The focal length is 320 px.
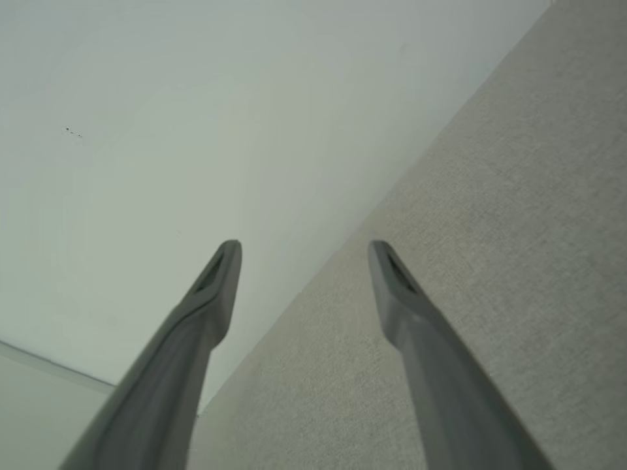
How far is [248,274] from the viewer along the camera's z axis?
75.8 cm

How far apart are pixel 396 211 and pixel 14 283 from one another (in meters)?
0.997

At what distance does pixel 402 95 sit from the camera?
22.38 inches

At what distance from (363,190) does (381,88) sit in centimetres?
19.3

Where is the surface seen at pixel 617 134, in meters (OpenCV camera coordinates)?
(0.199, -0.066, 0.206)

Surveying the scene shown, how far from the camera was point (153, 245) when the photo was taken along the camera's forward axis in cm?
72.9

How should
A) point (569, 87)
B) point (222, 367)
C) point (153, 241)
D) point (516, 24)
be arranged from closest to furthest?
point (569, 87), point (516, 24), point (153, 241), point (222, 367)

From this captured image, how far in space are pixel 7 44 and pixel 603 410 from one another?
2.897 ft

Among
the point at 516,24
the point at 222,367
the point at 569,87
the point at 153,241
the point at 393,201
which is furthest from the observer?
the point at 222,367

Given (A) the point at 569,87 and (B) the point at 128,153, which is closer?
(A) the point at 569,87

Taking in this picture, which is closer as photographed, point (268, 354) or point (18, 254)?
point (268, 354)

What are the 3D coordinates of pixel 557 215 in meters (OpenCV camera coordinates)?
(0.162, -0.013, 0.213)

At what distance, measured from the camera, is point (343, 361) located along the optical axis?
0.324m

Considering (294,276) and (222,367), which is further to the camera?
(222,367)

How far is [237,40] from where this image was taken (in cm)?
52.6

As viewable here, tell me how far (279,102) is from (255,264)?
14.46 inches

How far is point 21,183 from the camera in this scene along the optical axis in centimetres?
65.1

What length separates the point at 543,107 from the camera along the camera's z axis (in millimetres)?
276

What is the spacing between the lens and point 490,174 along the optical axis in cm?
28.7

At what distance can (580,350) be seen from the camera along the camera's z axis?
0.166 meters

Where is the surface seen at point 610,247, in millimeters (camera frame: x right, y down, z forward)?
(166, 7, 178)

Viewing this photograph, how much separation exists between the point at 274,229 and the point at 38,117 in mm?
516

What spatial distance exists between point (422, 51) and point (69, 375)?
126.9 cm
